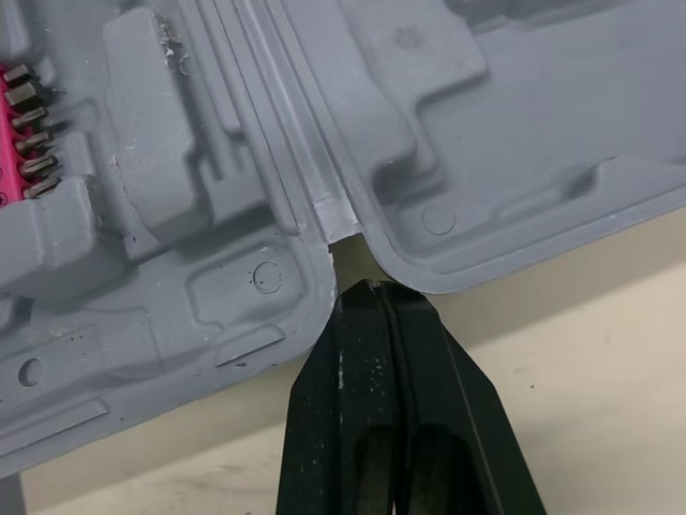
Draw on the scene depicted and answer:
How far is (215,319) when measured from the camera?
109 mm

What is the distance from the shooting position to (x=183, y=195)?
0.330ft

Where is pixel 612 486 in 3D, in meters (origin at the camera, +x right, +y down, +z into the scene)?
(0.063, 0.052, 0.097)

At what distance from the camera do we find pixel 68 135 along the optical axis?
0.117 m

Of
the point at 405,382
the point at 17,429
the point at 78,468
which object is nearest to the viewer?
the point at 405,382

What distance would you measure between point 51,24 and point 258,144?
94mm

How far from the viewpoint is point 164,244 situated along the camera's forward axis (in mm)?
104

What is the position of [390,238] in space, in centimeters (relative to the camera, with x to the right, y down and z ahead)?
(1.0, -0.5, 9.2)

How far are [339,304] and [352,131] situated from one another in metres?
0.041

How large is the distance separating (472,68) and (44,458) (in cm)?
13.7

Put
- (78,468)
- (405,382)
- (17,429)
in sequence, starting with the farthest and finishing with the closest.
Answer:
(78,468) > (17,429) > (405,382)

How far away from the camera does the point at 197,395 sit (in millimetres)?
88

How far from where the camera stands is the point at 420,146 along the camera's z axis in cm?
10.6

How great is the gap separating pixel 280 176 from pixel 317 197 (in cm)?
1.0

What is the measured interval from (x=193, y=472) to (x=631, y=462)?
0.108 m

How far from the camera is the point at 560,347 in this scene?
104mm

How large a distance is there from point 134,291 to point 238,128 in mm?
52

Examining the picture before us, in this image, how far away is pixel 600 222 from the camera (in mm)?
83

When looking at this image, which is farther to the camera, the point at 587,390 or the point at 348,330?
the point at 587,390

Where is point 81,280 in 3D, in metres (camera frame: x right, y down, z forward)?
(-0.067, 0.005, 0.107)

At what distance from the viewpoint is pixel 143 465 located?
11.0cm

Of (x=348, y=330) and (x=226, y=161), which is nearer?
(x=348, y=330)

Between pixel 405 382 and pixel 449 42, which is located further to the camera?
pixel 449 42
